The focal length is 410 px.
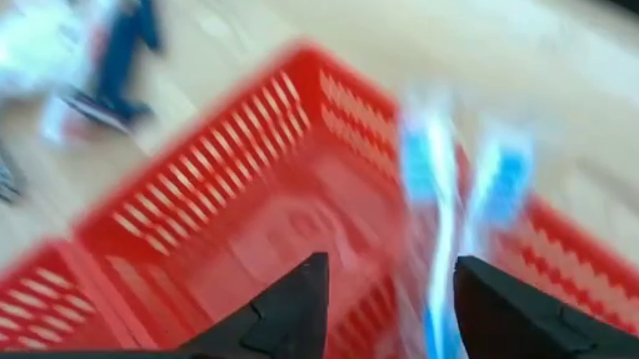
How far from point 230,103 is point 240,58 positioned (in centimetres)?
10.9

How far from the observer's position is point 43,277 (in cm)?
19.2

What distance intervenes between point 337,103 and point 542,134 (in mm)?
126

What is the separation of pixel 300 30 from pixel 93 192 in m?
0.18

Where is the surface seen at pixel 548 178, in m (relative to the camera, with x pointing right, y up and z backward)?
(0.132, 0.001, -0.222)

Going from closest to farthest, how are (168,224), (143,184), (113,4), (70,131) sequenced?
(143,184) < (168,224) < (70,131) < (113,4)

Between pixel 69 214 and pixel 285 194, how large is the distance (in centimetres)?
14.1

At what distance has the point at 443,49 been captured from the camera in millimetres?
278

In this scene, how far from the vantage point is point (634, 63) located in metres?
0.25

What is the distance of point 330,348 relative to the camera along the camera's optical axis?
160 millimetres

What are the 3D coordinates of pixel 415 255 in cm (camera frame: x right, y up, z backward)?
(3.8, -3.0, -15.6)

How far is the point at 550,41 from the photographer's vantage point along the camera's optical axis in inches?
10.49

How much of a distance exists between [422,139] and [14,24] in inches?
12.92

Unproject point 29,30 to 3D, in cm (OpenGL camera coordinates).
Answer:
(-21.4, 11.0, -32.0)

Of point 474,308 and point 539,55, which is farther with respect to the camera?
point 539,55

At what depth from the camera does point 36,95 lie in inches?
12.63

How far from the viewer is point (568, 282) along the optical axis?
16.3cm

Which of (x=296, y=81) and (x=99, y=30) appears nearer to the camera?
(x=296, y=81)

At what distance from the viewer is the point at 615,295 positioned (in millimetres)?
147

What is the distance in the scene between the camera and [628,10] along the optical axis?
26.4 centimetres

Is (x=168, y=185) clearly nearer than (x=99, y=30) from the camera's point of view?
Yes

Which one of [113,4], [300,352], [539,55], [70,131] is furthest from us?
[113,4]

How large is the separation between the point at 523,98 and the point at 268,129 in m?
0.16
